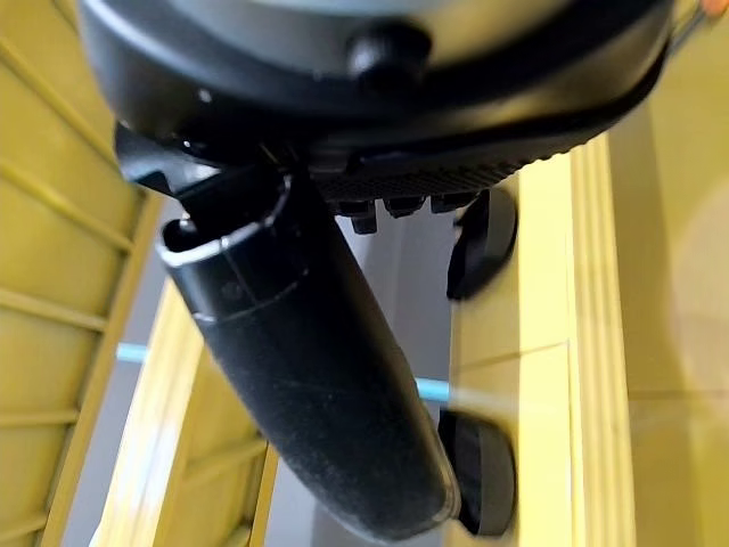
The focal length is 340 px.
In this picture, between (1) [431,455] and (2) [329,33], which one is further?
(1) [431,455]

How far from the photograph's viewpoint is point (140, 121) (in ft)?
0.18

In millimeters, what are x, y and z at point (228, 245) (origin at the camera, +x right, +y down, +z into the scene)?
(-22, -6, 56)

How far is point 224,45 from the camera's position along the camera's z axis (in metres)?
0.05

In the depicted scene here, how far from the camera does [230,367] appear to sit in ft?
0.23

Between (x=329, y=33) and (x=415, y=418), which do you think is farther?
(x=415, y=418)

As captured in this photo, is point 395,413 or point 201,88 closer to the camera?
point 201,88

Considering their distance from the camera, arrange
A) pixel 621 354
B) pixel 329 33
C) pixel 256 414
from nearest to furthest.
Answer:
pixel 329 33 < pixel 256 414 < pixel 621 354

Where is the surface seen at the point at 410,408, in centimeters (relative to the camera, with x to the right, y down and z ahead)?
(1.1, 3.0, 8.2)

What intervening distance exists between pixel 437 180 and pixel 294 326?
44mm

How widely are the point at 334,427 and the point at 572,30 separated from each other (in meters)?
0.08

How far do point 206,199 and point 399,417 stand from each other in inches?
2.41

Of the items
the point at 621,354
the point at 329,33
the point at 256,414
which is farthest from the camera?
the point at 621,354

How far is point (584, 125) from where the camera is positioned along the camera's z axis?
0.194ft

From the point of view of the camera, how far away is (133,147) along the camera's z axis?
2.36 inches

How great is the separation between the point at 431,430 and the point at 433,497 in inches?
0.67

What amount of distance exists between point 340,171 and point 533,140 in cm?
3.5

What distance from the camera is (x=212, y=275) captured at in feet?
0.19

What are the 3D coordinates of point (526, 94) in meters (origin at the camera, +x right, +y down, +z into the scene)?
(0.025, -0.030, 0.054)

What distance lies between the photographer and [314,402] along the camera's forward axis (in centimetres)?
7.1

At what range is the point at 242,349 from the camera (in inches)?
2.57

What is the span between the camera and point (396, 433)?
8.1 cm

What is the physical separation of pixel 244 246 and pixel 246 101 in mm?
22
